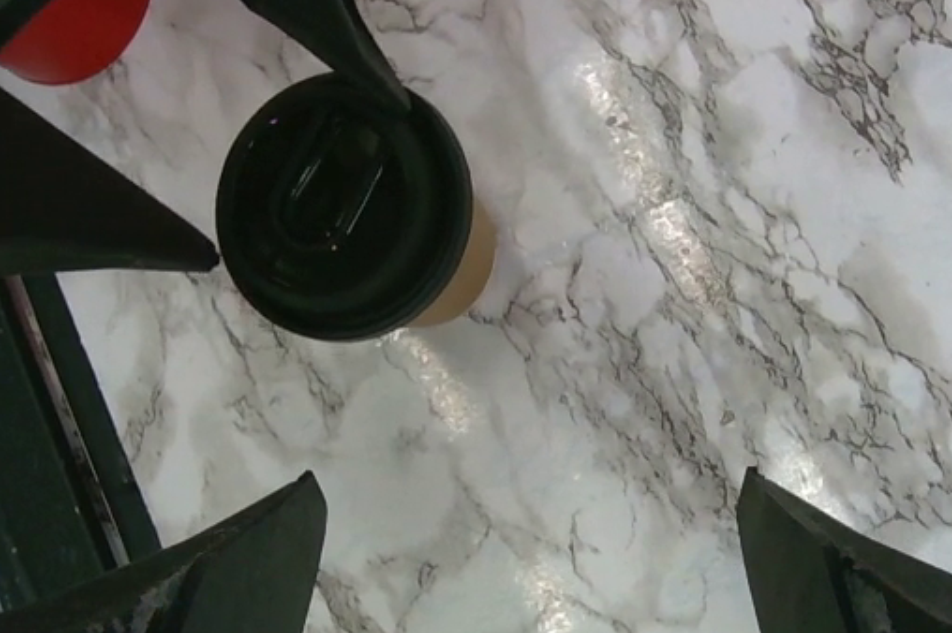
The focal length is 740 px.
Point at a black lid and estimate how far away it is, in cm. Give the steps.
Position in the image: (347, 197)
Opposite edges: (220, 180), (465, 240)
Size in the image = sqrt((465 - 220)**2 + (240 - 180)**2) = 252 px
Real size ~ 8.4 cm
Depth = focal length * real size / size in the image = 740 * 8.4 / 252 = 24.7 cm
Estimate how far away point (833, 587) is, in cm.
9.9
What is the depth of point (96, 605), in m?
0.09
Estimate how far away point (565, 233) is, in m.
0.32
